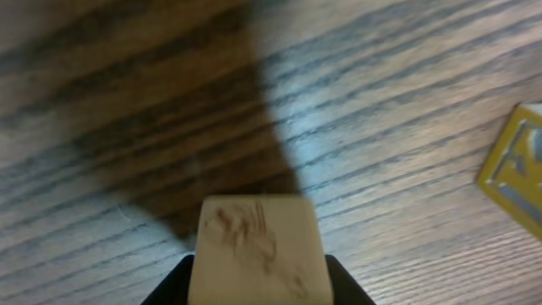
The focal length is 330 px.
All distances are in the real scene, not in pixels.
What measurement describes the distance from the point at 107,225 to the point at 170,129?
0.04 m

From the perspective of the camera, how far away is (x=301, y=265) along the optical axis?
0.241 ft

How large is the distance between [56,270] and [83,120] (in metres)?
0.05

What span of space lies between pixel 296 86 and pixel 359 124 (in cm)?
2.2

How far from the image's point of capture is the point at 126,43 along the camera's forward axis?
2.58 inches

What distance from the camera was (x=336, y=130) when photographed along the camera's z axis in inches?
3.50

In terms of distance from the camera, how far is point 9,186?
0.250 ft

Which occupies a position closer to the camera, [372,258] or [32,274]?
[32,274]

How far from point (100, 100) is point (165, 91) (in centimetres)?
1.4

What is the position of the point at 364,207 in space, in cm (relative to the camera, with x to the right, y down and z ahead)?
(3.0, 1.8, 10.8)

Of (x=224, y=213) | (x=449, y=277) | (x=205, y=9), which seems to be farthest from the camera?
(x=449, y=277)

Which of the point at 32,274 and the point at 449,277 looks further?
the point at 449,277

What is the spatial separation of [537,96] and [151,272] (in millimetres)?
126

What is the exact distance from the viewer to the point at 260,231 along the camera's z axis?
8.1 centimetres

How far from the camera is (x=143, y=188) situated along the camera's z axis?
0.09 m

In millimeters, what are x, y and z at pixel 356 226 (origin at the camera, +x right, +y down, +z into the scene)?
(28, 25, 112)

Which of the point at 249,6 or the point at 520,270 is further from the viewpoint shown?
the point at 520,270

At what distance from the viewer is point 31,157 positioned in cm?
7.4

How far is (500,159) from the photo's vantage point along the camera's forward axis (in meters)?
0.10

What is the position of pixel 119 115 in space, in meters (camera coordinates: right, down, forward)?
(-0.034, -0.008, 0.073)

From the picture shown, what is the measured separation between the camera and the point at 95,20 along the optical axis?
6.2 centimetres

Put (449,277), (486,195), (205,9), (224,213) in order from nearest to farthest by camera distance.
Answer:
1. (205,9)
2. (224,213)
3. (486,195)
4. (449,277)
